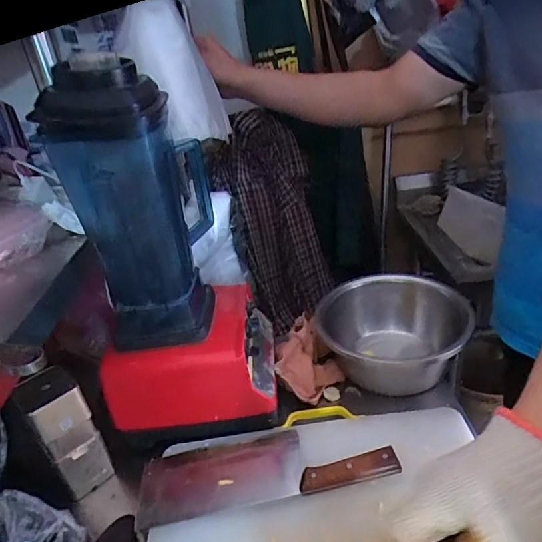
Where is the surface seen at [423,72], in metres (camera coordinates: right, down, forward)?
(0.294, -0.383, 0.856)

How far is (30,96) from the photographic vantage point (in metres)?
0.66

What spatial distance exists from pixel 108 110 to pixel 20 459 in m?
0.47

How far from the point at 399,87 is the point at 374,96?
0.225ft

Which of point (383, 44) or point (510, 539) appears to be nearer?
point (510, 539)

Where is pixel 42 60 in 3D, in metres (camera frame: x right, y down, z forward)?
(-0.297, -0.273, 0.580)

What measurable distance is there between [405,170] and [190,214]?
2.691ft

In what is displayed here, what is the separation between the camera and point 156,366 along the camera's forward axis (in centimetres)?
55.7

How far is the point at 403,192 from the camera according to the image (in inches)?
51.08

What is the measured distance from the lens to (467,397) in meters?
1.18

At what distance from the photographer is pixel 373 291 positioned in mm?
796

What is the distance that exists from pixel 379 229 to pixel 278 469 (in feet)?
2.94

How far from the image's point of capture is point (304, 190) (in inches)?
45.01

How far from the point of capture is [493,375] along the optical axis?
118.1 centimetres

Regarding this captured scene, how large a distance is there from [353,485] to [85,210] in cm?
44.9

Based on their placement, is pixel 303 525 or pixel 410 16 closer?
pixel 303 525

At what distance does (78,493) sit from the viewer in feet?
1.96

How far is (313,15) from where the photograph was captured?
3.237 ft

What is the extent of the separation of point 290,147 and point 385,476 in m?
0.77

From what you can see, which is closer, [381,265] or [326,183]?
[326,183]

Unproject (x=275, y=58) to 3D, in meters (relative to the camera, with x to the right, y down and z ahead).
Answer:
(0.011, -0.467, 0.981)

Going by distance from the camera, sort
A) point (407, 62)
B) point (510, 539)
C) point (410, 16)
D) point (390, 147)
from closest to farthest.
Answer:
point (510, 539), point (407, 62), point (410, 16), point (390, 147)

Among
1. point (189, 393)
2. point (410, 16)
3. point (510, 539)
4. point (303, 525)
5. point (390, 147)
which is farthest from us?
point (390, 147)
